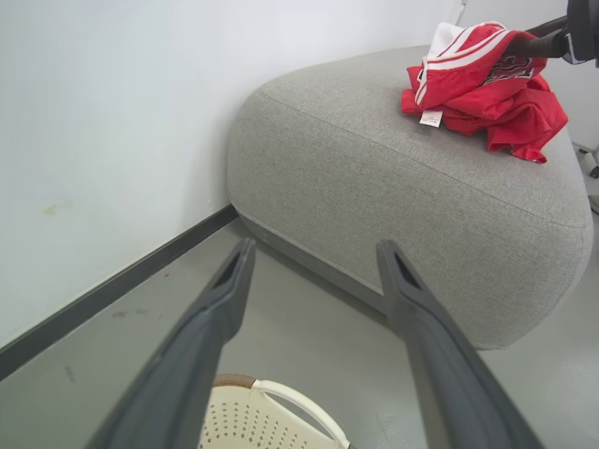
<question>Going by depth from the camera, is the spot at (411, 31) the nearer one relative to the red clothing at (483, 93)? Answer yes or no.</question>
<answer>No</answer>
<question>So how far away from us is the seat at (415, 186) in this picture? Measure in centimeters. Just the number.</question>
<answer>39</answer>
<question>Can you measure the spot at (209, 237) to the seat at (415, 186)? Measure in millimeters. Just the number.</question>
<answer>448</answer>
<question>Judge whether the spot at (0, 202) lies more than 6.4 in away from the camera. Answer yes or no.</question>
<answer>Yes</answer>
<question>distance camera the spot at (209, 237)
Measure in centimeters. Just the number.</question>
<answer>66</answer>
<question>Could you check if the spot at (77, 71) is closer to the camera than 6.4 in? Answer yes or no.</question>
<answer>No</answer>
